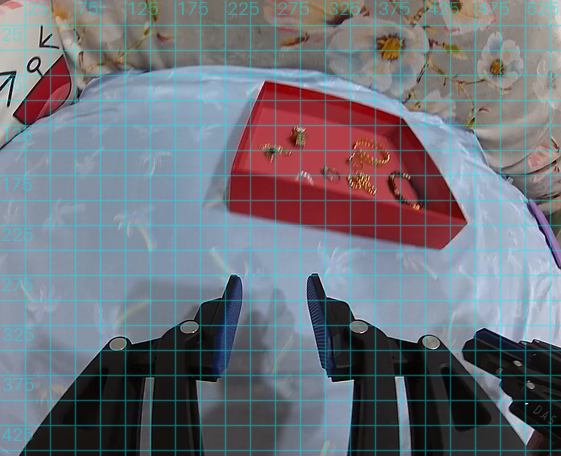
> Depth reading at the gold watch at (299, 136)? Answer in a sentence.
The range from the camera to the gold watch at (299, 136) is 30.1 cm.
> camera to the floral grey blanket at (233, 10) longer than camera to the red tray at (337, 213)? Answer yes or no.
Yes
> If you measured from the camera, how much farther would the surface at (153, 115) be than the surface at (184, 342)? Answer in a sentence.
With the surface at (184, 342) set to zero depth, the surface at (153, 115) sits at 22.8 cm.
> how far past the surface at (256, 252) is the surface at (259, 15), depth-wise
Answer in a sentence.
Compared with the surface at (256, 252), the surface at (259, 15) is farther from the lens by 12.9 cm.
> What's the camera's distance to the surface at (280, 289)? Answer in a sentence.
Measured from the camera, the surface at (280, 289) is 17.7 cm away.
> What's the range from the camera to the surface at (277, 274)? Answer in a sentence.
Seen from the camera, the surface at (277, 274) lies at a depth of 18.4 cm.
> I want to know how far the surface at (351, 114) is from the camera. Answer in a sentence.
Seen from the camera, the surface at (351, 114) lies at a depth of 36.2 cm.
